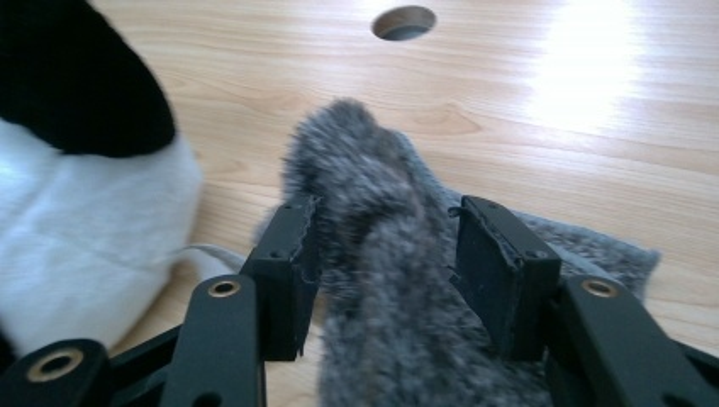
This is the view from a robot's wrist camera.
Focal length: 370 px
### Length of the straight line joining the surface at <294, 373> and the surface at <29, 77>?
138 mm

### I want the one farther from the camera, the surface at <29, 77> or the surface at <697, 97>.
The surface at <697, 97> lies farther out.

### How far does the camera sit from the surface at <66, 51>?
118 mm.

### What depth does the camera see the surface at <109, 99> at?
It's 134 mm away.

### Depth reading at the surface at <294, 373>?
Roughly 150 mm from the viewpoint.

